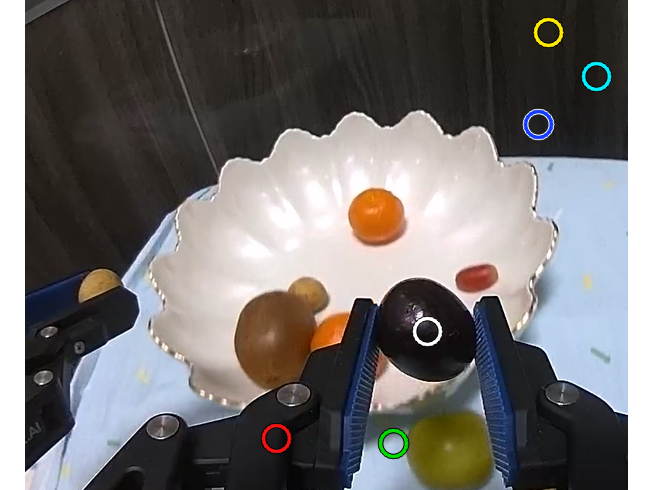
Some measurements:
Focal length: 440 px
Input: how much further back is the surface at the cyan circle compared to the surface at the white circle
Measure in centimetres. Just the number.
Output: 30.8
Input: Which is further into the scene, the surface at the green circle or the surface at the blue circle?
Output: surface at the blue circle
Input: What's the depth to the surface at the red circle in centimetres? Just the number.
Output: 6.9
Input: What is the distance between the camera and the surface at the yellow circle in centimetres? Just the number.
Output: 45.7
